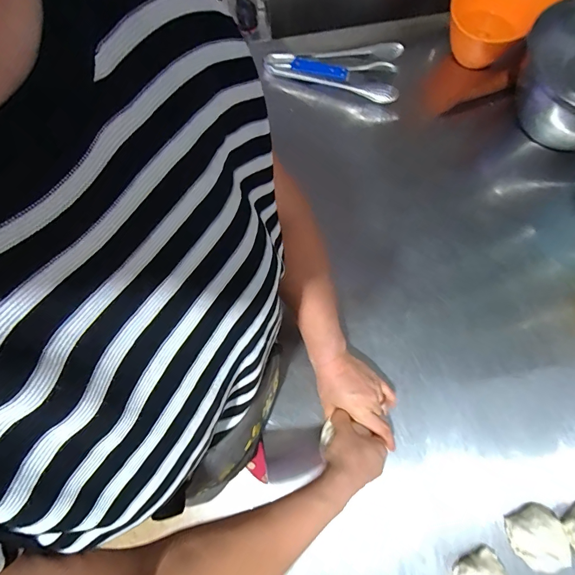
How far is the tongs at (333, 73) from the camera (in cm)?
74.5
